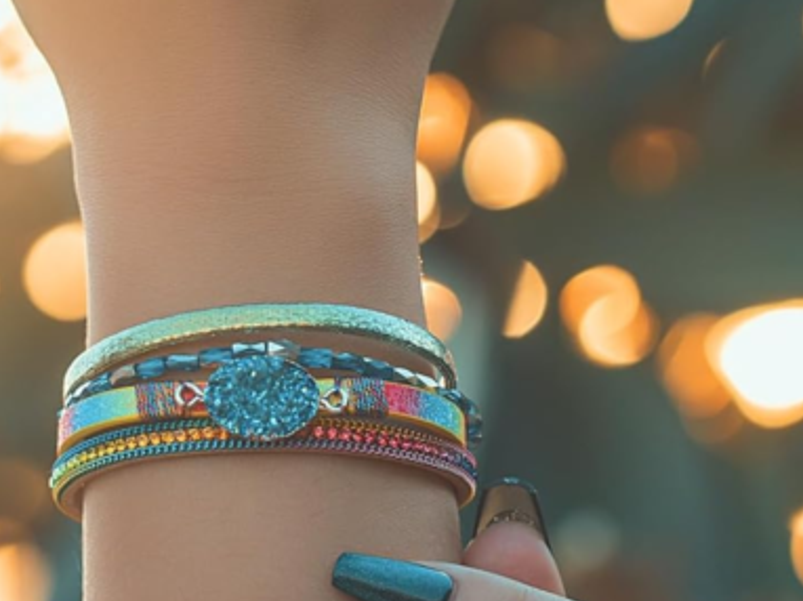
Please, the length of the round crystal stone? Roughly 0.7 in at its longest.
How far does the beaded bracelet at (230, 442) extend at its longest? Approximately 2.7 in.
